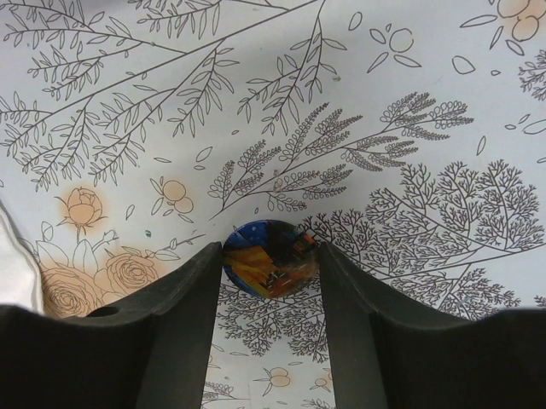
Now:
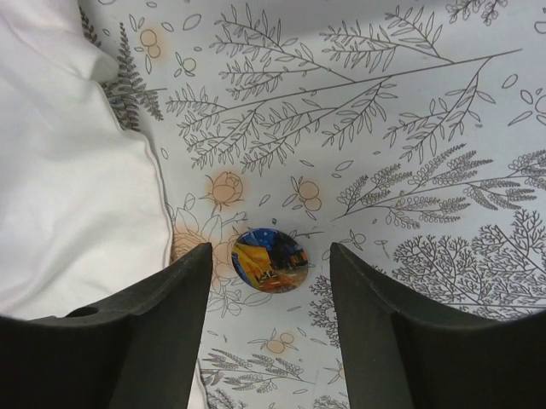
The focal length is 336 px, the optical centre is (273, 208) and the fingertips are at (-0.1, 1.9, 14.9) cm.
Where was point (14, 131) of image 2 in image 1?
out of view
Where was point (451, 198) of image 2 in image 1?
[331, 168]
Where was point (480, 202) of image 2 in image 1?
[362, 165]
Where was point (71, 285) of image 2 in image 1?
out of view
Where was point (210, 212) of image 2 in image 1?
[74, 238]
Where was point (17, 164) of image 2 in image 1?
out of view
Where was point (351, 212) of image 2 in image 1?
[228, 206]
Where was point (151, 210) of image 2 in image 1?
[1, 251]
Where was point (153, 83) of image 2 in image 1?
out of view
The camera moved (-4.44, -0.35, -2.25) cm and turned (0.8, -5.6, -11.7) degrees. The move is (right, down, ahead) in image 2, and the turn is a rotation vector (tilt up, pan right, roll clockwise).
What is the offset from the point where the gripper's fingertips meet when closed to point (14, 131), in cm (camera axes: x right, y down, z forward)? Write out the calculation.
In image 1: out of view, so can't triangulate
Depth by eye ≈ 18.3 cm
Right of the camera ≈ -14.3 cm
Down from the camera ≈ -4.2 cm
Offset = (right, down, depth) - fingertips = (-14.3, -4.2, 18.3) - (-0.1, 1.9, 14.9) = (-14.2, -6.1, 3.4) cm
Between the fingers? no
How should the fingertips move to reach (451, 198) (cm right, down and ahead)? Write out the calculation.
In image 1: (331, 168)
Lens distortion: small
Without the rotation = (331, 168) rotated by (-0.8, 5.6, 11.7) degrees = (372, 188)
Parallax in x = 372 - 451 = -79 px
Pixels from centre = 372 - 273 = 99 px
Depth = (focal length · move right - pixels from centre · move ahead) / parallax = (336 · (-4.44) - 99 · (-2.25)) / (-79) = (-1491.84 - (-222.75)) / (-79) = -1269.09 / (-79) = 16.1 cm
Right of the camera = (x - centre x) · depth / focal length = (451 - 273) · 16.1 / 336 = 8.5 cm
Down from the camera = (y - centre y) · depth / focal length = (198 - 208) · 16.1 / 336 = -0.5 cm
Offset = (right, down, depth) - fingertips = (8.5, -0.5, 16.1) - (-0.1, 1.9, 14.9) = (8.6, -2.4, 1.2) cm
Between the fingers? no
